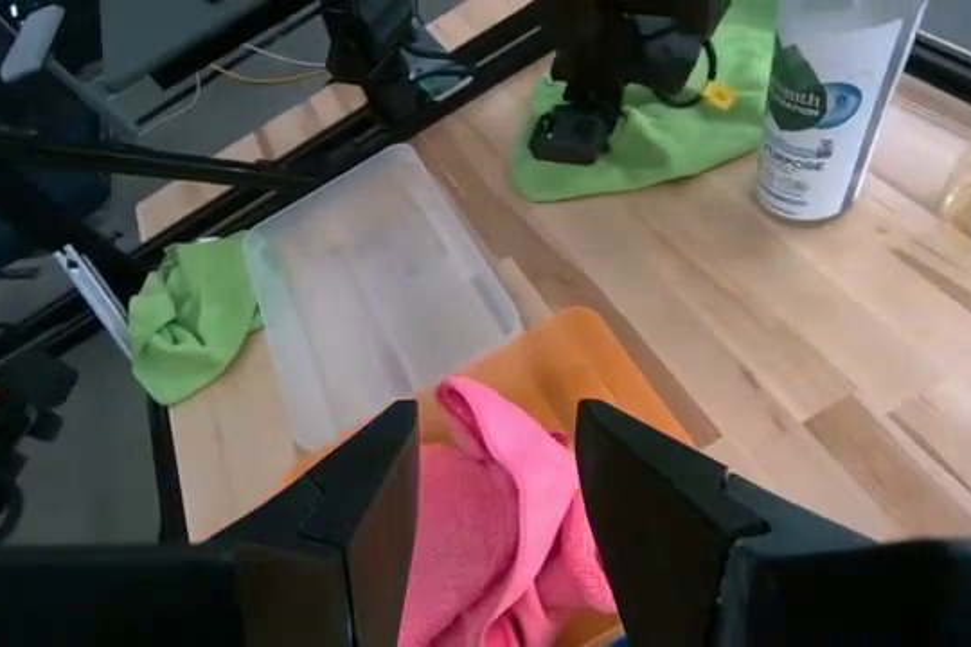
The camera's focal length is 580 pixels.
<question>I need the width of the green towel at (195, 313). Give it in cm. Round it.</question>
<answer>Approximately 13 cm</answer>
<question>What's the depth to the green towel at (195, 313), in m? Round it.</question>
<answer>Approximately 0.58 m</answer>
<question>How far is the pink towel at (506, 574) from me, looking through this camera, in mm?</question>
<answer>Approximately 332 mm</answer>
